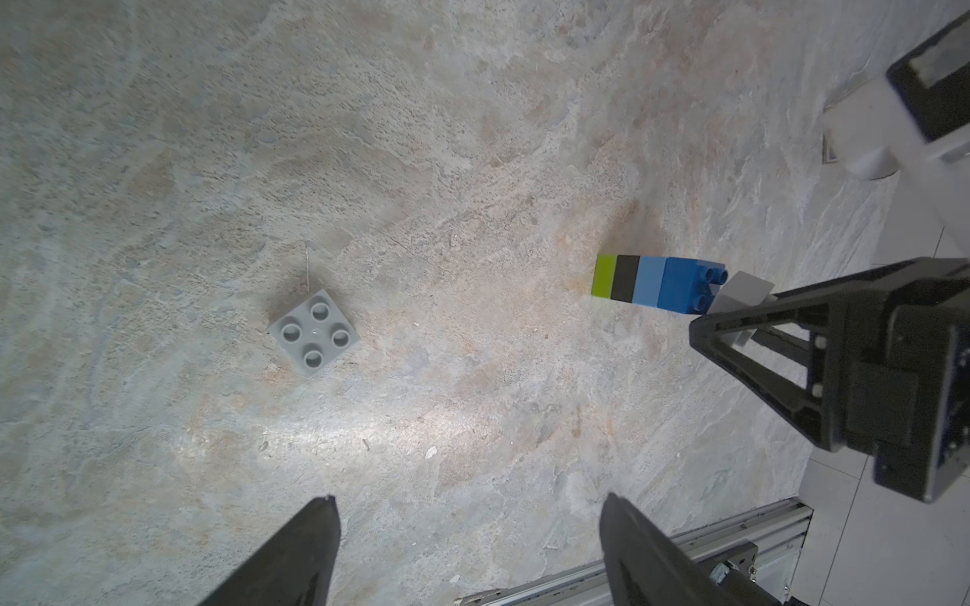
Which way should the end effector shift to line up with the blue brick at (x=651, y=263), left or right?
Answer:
The answer is right.
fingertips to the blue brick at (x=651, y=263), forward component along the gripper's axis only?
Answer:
Roughly 16.0 cm ahead of the tips.
